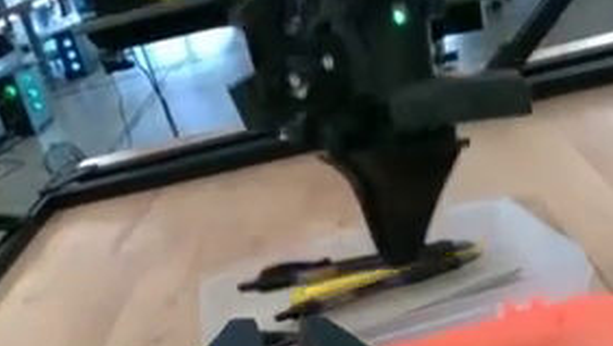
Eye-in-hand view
> how much behind point 561,216 is point 27,238
(Unit: cm) Reply in plain English.
Point 27,238 is farther by 21.2 centimetres.
> closer one? point 120,157 / point 585,340
Reply in plain English.
Point 585,340 sits closer.
> For this image, determine the depth of point 361,188. (Unit: cm) Reply in plain English.
Approximately 38.9 centimetres.
